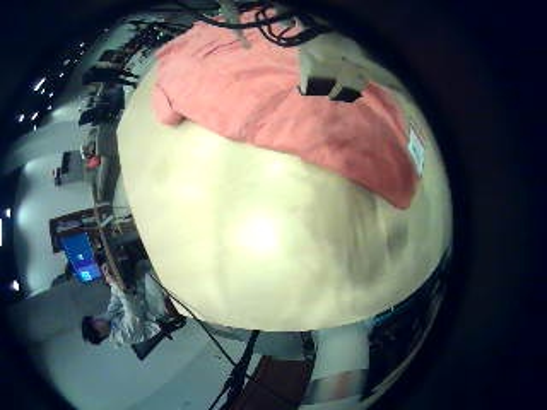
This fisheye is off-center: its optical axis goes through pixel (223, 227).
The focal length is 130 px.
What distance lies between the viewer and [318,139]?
8.1 centimetres

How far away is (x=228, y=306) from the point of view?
21.4cm

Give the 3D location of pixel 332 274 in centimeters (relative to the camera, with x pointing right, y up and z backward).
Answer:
(12.3, -5.3, -11.1)

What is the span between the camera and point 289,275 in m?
0.140

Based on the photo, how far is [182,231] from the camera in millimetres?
227

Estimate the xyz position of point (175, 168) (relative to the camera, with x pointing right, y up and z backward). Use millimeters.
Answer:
(-82, 101, -198)

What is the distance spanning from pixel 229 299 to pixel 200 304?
0.323 ft

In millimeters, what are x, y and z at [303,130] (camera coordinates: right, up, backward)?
(72, 88, -85)

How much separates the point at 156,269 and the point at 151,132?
360mm

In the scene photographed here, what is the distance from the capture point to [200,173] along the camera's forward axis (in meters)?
0.173

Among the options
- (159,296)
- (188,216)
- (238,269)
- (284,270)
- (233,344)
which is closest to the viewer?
(284,270)

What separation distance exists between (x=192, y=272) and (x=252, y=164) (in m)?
0.217

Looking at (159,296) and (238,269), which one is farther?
(159,296)

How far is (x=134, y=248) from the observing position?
1.519 m

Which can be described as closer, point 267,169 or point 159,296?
point 267,169

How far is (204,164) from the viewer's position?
16.6cm

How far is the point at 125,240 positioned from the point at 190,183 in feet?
3.480

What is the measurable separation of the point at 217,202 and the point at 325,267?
0.507 ft

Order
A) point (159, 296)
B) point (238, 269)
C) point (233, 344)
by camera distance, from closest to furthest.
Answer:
point (238, 269), point (159, 296), point (233, 344)

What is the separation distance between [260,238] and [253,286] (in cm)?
7.6

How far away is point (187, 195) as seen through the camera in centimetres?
19.8

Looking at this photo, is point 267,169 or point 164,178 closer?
point 267,169

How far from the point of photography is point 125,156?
311mm
